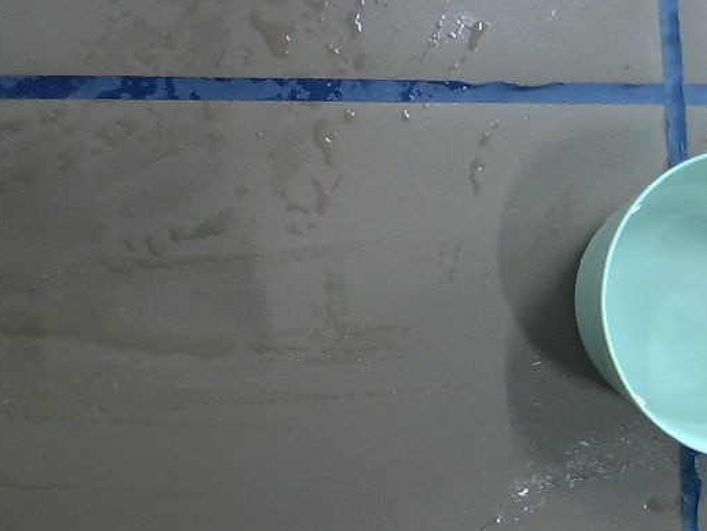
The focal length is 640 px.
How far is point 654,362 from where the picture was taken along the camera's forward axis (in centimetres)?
29.0

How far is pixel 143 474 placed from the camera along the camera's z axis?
26.2 cm

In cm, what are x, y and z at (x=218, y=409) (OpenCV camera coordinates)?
(-5.7, 6.1, 26.8)

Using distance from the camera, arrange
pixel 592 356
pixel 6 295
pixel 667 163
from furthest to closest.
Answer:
pixel 667 163, pixel 592 356, pixel 6 295

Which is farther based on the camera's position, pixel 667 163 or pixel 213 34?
pixel 667 163

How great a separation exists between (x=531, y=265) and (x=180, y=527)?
18.8cm

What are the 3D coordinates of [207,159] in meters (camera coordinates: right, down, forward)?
(-0.063, -0.046, 0.271)

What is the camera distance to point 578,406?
11.41 inches

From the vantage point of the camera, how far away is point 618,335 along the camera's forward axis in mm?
289

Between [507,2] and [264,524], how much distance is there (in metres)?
0.254

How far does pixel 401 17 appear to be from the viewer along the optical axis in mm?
286

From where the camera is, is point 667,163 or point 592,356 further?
point 667,163

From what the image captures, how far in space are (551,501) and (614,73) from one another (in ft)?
0.641

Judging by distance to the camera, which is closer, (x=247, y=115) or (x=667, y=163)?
(x=247, y=115)

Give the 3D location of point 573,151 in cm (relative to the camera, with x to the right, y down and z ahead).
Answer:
(9.9, -5.2, 29.4)

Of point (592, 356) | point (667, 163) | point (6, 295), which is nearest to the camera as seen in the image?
point (6, 295)

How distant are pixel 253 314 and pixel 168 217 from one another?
55mm

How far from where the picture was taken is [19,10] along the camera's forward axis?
263 mm

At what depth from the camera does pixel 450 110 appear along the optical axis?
28.7 centimetres

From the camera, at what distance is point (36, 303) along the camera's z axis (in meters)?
0.259

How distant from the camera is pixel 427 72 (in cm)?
28.7

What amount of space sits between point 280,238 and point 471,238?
3.33 inches

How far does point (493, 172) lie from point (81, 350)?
0.194 metres
